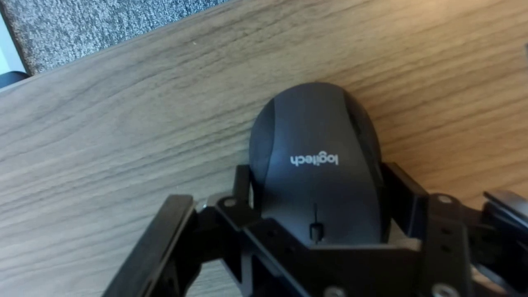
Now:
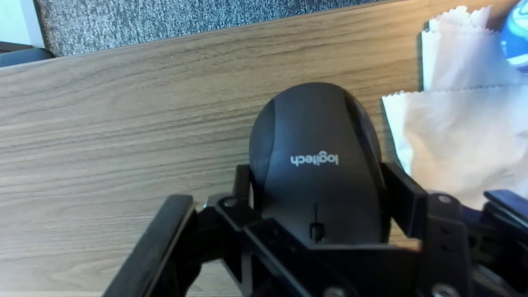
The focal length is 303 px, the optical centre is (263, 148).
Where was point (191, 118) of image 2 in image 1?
[235, 126]
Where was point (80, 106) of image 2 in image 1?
[76, 137]
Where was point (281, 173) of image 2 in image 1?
moved
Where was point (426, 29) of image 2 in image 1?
out of view
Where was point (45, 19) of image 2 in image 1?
[28, 58]
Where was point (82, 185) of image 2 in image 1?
[96, 245]
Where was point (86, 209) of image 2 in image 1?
[107, 276]
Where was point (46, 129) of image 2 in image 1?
[35, 177]
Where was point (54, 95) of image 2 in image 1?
[38, 128]
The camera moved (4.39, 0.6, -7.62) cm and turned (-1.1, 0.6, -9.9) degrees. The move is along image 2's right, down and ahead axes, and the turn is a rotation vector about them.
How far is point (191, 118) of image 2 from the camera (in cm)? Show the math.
Same point in image 1: (235, 126)
Lens distortion: small
Corrected for the turn = (235, 126) rotated by (1.1, -0.6, 9.9) degrees = (236, 115)
Shift in x = 236 - 191 = 45 px
Pixels from centre = 236 - 263 = -27 px
Depth = (focal length · move right - pixels from centre · move ahead) / shift = (303 · 4.39 - (-27) · (-7.62)) / 45 = (1330.17 - 205.74) / 45 = 1124.43 / 45 = 25.0 cm
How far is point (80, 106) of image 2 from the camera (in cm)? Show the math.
Same point in image 1: (76, 137)
Lens distortion: small
Corrected for the turn = (76, 137) rotated by (1.1, -0.6, 9.9) degrees = (76, 99)
Shift in y = 99 - 106 = -7 px, too small to triangulate
Depth ≈ 26.3 cm
